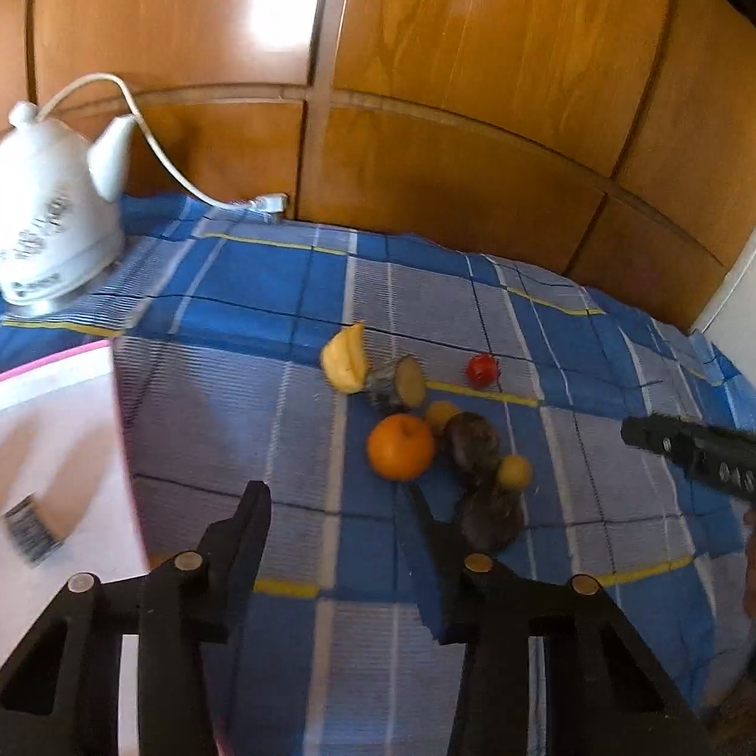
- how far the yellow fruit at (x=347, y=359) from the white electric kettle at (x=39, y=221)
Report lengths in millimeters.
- roughly 279 mm
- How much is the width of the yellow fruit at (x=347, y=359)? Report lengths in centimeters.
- Roughly 3.3 cm.
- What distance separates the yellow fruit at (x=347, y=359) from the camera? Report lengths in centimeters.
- About 24.8 cm.
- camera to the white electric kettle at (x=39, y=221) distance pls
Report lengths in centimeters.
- The depth is 20.7 cm.
